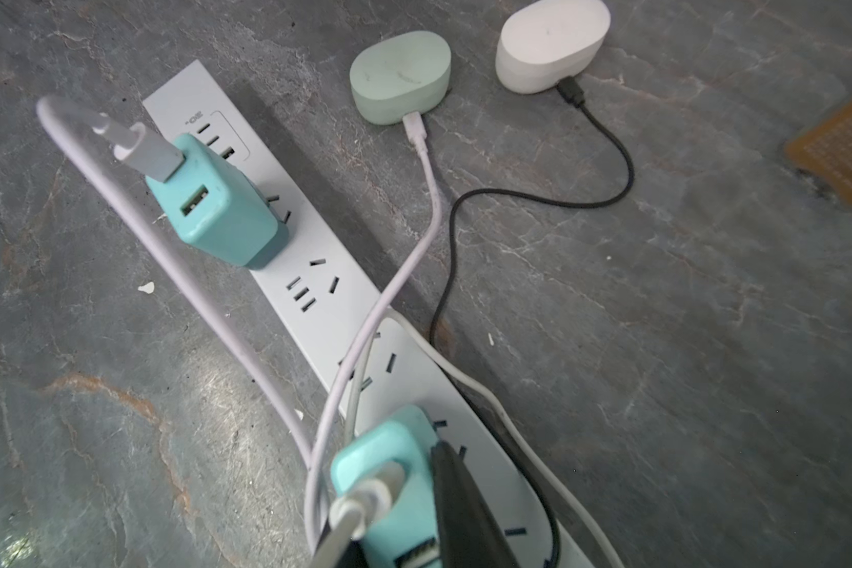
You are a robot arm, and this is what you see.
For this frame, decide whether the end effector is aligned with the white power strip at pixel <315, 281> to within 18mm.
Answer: no
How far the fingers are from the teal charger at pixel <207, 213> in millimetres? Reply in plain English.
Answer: Something like 107mm.
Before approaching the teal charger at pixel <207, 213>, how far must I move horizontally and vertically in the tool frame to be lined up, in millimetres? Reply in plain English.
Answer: Shift 67mm left and 51mm up.
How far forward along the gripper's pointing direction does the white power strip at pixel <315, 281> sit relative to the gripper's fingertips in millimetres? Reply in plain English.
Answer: Looks like 89mm.
